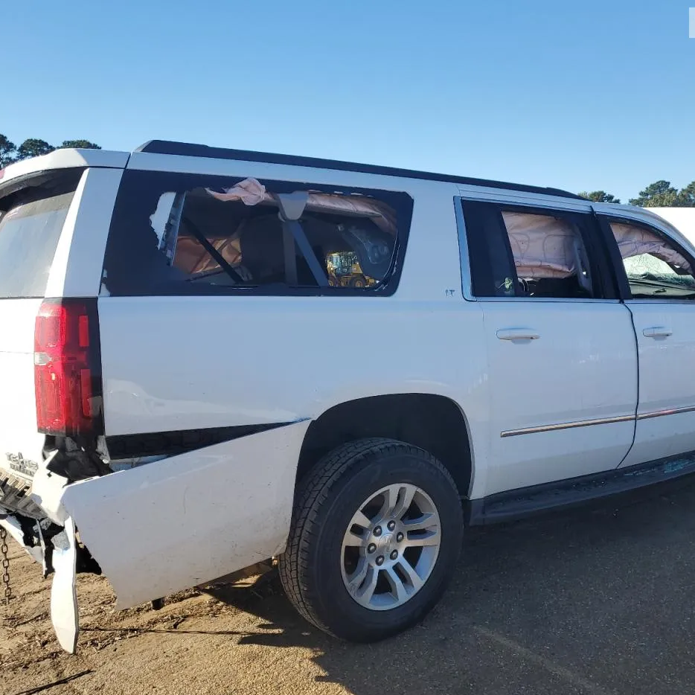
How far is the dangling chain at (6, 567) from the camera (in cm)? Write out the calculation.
Edges: (2, 530), (7, 603)
Physical size: about 34.6 cm
Apparent size = sqrt((7 - 2)^2 + (603 - 530)^2) = 73 px
Focal length: about 680 px
Distance = focal length * physical size / apparent size = 680 * 34.6 / 73 = 322.3 cm
